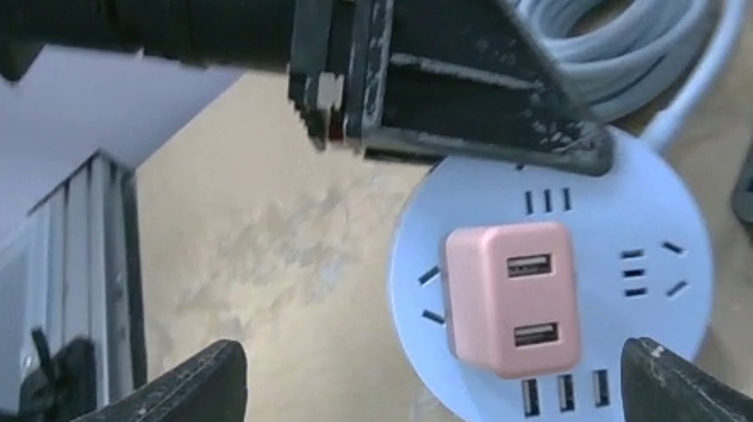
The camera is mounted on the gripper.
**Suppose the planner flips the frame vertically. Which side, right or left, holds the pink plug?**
right

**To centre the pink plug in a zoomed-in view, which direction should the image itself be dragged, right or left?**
left

